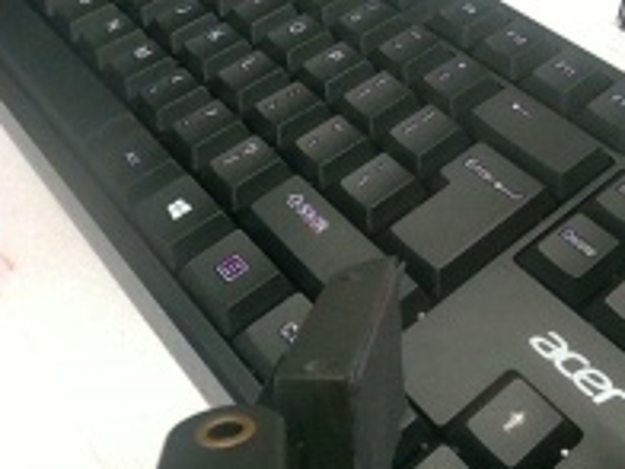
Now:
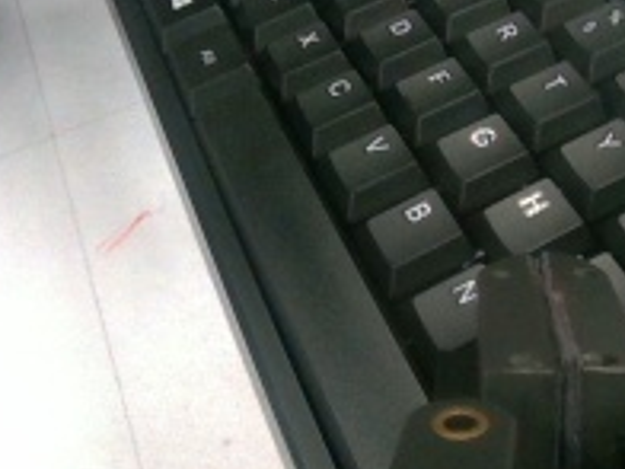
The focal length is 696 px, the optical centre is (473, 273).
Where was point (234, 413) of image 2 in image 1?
out of view
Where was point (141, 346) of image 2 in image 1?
out of view
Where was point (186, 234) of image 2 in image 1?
out of view
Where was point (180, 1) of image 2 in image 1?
out of view
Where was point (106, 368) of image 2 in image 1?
out of view
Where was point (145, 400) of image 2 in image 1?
out of view
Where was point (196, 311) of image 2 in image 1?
out of view
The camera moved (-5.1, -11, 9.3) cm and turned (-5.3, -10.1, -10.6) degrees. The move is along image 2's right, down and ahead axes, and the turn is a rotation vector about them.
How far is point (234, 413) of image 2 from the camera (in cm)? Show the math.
Same point in image 1: out of view, so can't triangulate
Depth ≈ 12.9 cm
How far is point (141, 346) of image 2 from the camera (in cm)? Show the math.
Same point in image 1: out of view, so can't triangulate
Depth ≈ 13.8 cm
